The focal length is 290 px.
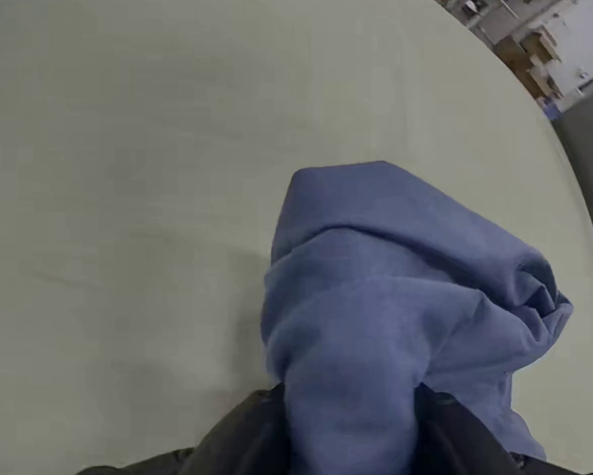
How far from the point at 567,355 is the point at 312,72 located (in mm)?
523

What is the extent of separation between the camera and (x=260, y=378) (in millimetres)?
137

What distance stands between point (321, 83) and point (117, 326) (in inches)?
9.49

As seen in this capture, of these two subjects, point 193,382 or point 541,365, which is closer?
point 193,382

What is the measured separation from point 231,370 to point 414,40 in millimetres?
548

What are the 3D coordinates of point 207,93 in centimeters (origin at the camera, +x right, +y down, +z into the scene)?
(-6.8, -10.3, 18.8)

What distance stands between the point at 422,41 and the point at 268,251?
50.8 centimetres

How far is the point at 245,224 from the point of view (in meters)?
0.165

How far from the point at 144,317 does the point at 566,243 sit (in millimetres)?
695

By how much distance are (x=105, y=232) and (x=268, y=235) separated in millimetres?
93

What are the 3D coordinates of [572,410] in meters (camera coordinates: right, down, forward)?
(0.423, 0.273, 0.242)

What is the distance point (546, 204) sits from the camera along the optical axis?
41.5cm

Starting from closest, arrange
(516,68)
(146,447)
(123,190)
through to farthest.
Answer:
(146,447) < (123,190) < (516,68)

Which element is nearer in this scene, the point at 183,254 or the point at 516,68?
the point at 183,254

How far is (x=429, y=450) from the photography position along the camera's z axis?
5.0 cm

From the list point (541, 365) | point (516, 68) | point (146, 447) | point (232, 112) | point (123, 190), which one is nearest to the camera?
point (146, 447)

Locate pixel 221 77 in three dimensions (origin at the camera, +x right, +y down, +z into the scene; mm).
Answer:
(-62, -122, 198)

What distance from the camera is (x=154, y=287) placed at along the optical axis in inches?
5.31

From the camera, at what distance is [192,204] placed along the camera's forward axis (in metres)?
0.157

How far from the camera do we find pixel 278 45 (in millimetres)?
238

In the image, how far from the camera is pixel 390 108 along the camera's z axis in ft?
0.887

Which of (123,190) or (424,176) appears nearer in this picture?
(123,190)

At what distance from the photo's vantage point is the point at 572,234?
1.511 ft
